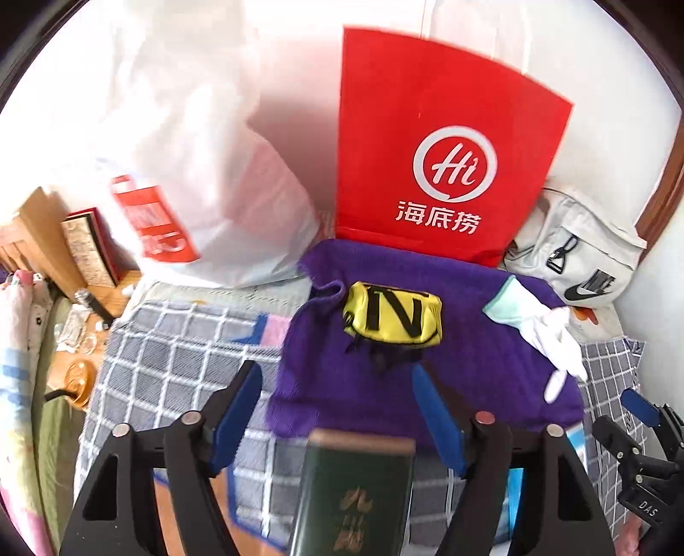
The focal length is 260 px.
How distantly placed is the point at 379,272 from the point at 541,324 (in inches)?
8.38

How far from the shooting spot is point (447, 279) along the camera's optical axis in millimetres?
308

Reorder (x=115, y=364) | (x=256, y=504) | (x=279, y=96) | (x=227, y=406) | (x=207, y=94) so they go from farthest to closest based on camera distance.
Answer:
(x=279, y=96) → (x=115, y=364) → (x=256, y=504) → (x=207, y=94) → (x=227, y=406)

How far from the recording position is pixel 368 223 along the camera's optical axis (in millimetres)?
290

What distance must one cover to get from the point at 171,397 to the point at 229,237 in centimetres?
17.6

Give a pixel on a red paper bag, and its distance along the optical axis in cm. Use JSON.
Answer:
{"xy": [440, 150], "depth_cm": 20.0}

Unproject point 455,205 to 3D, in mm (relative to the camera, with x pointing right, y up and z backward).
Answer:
(124, 97, -248)

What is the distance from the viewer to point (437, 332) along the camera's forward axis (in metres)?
0.265

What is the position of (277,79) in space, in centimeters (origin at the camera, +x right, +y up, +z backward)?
(-7.4, 26.6, -23.4)

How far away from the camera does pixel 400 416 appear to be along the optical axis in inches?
8.76

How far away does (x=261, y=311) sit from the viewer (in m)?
0.286

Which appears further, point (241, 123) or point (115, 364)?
point (115, 364)

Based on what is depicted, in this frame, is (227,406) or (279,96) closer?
(227,406)

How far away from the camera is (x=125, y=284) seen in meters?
0.504

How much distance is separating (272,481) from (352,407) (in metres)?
0.102

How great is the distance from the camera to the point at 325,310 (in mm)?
254

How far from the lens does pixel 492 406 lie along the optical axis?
9.09 inches

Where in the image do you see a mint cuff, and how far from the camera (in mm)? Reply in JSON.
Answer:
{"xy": [507, 303], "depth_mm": 284}

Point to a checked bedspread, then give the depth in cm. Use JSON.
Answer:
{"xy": [171, 342], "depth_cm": 25.1}

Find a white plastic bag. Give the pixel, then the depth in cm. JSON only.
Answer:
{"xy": [205, 171], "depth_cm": 15.0}

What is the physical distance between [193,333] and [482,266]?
0.360m

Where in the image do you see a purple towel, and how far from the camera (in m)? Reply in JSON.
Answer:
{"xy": [470, 364], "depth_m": 0.258}

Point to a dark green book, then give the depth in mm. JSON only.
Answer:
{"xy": [355, 492], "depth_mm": 141}
